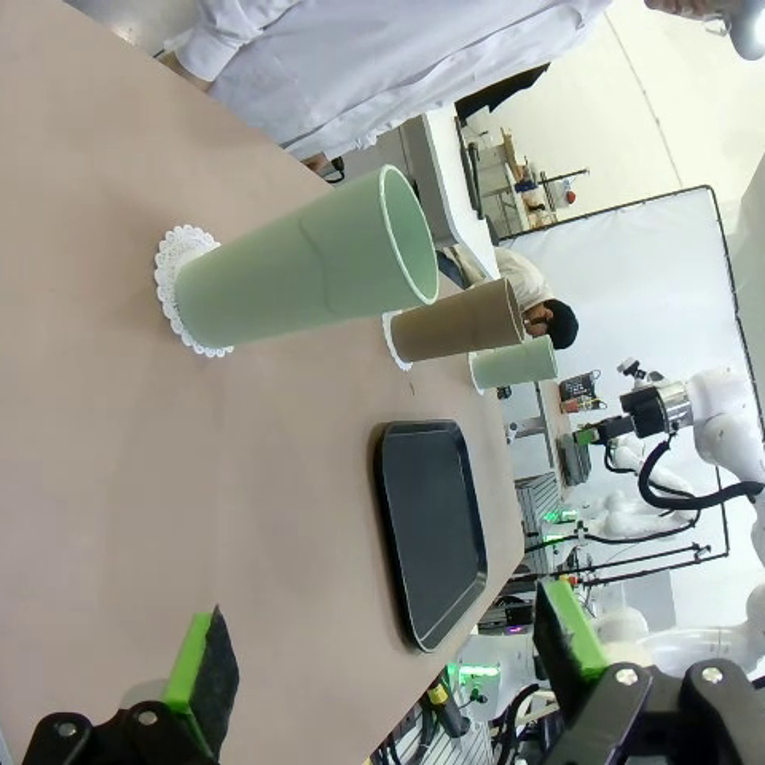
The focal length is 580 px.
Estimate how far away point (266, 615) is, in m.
0.38
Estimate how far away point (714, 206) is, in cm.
323.3
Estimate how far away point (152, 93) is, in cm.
36.9
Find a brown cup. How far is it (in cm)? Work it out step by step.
Location: (459, 324)
Edges: (394, 344), (518, 308)
Size in the image = √((518 - 394)² + (344 - 308)²) = 129 px
Actual size ≈ 16.4 cm
Depth = focal length · actual size / size in the image = 580 · 16.4 / 129 = 73.7 cm
